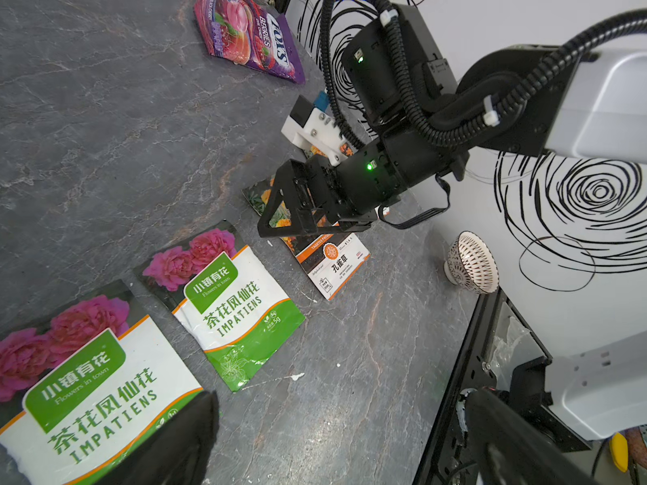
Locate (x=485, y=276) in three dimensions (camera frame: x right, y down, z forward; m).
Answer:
(0.310, 0.061, 0.498)

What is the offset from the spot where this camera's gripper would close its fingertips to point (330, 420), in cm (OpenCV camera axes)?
(0.2, 13.3, 20.4)

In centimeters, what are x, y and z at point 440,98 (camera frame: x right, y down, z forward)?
(8.9, -10.3, 20.1)

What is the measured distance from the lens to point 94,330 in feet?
0.760

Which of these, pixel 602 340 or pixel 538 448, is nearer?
pixel 538 448

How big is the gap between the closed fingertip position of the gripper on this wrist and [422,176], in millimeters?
202

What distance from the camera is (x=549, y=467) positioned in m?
0.056

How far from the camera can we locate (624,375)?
22.3 centimetres

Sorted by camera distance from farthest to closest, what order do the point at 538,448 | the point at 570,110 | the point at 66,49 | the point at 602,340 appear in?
the point at 602,340, the point at 66,49, the point at 570,110, the point at 538,448

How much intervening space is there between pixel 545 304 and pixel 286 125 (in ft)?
2.025

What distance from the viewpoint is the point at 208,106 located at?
1.264 ft

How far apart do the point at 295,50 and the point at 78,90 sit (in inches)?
13.52

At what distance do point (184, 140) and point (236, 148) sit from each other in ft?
0.205

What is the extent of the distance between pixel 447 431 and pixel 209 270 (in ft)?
1.195

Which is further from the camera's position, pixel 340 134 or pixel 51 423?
pixel 340 134

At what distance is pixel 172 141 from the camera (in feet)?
1.114

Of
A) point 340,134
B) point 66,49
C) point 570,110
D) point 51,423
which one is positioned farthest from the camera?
point 66,49

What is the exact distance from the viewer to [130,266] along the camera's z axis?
0.875ft

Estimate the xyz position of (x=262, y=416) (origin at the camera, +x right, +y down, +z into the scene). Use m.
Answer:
(-0.059, 0.160, 0.269)

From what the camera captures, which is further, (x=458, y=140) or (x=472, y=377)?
(x=472, y=377)

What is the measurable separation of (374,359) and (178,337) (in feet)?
0.764

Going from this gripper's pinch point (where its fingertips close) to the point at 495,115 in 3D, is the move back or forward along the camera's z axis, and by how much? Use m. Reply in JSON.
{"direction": "forward", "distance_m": 0.073}

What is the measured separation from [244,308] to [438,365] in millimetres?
309

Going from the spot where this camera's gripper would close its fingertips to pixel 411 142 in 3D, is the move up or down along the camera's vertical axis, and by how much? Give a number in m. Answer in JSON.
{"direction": "up", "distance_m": 0.133}

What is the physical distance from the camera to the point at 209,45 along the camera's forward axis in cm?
41.5

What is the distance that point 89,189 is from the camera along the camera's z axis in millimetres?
276

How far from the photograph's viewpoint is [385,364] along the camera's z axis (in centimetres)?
36.3
